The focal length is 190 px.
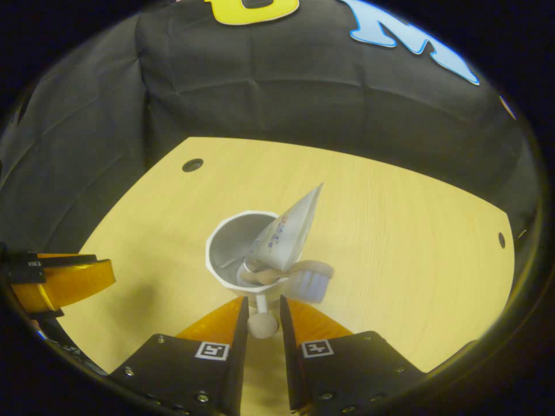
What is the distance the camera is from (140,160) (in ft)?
2.300

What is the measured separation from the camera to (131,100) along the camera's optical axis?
1.633ft

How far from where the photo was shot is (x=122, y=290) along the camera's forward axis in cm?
28.5

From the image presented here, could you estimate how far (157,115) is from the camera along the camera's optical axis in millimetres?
597

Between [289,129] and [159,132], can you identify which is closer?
[289,129]

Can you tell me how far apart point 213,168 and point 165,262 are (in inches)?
12.70

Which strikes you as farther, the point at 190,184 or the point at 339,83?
the point at 190,184

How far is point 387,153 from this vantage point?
467 millimetres

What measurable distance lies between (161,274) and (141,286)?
6.5 centimetres

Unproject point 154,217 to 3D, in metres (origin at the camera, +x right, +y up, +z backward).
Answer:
(-0.328, -0.027, -0.419)

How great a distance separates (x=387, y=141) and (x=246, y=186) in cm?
42.5

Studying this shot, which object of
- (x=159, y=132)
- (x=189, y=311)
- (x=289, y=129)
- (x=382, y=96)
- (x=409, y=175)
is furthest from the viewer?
(x=159, y=132)

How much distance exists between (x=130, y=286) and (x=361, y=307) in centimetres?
49.4

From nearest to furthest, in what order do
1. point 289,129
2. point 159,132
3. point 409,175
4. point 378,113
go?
1. point 378,113
2. point 409,175
3. point 289,129
4. point 159,132

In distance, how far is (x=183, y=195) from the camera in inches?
17.82

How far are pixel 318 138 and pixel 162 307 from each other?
2.110 ft

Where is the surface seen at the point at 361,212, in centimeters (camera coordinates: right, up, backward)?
(18.6, -1.0, -38.2)

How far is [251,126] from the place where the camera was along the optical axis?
0.563m

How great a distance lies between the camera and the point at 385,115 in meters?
0.378

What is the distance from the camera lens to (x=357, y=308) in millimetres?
261

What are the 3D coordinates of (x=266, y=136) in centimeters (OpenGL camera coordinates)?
(-3.4, 27.3, -58.0)

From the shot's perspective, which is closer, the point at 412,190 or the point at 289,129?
the point at 412,190

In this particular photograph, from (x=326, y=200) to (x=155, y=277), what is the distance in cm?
43.2
